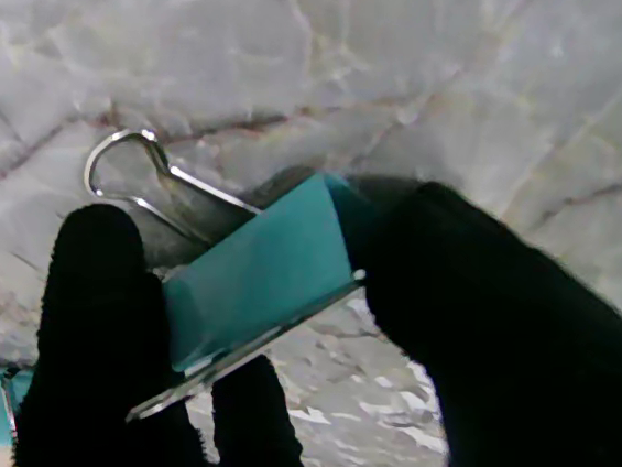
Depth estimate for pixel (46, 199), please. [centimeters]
11.6cm
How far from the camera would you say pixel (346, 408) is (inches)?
7.3in
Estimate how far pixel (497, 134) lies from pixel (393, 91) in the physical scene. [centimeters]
1.7cm
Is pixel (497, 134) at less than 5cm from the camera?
nope
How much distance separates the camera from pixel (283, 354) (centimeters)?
16.2cm
